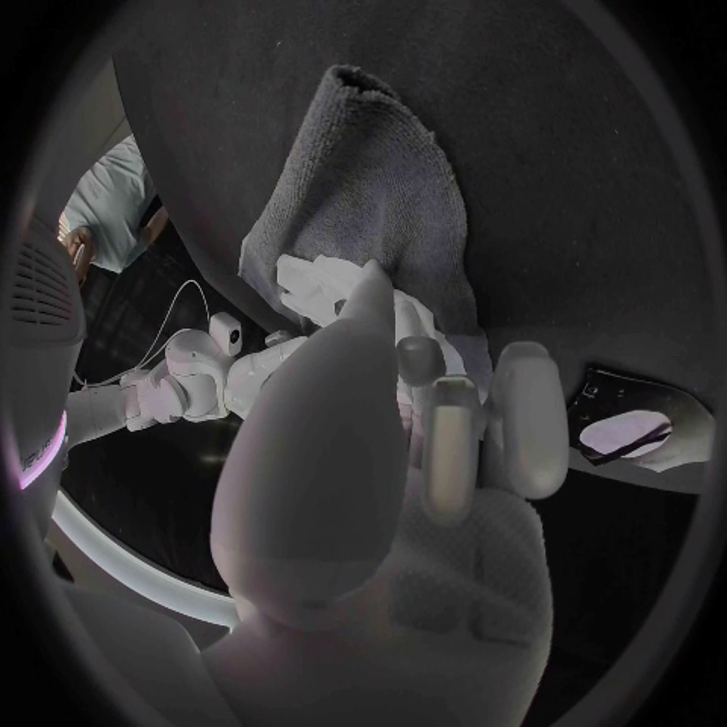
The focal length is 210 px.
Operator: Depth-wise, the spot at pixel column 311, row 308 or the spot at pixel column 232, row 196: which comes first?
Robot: Measured from the camera, the closer of the spot at pixel column 311, row 308 and the spot at pixel column 232, row 196 is the spot at pixel column 232, row 196.
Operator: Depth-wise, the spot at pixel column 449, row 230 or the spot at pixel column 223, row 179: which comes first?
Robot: Measured from the camera, the closer of the spot at pixel column 449, row 230 and the spot at pixel column 223, row 179 is the spot at pixel column 449, row 230.
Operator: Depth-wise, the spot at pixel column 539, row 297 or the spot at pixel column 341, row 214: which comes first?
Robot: Measured from the camera, the closer of the spot at pixel column 539, row 297 and the spot at pixel column 341, row 214 is the spot at pixel column 539, row 297.
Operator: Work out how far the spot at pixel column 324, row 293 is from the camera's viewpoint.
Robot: The depth of the spot at pixel column 324, row 293 is 18.0 centimetres.
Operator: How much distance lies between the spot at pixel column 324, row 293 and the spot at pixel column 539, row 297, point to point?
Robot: The spot at pixel column 324, row 293 and the spot at pixel column 539, row 297 are 16.2 centimetres apart.
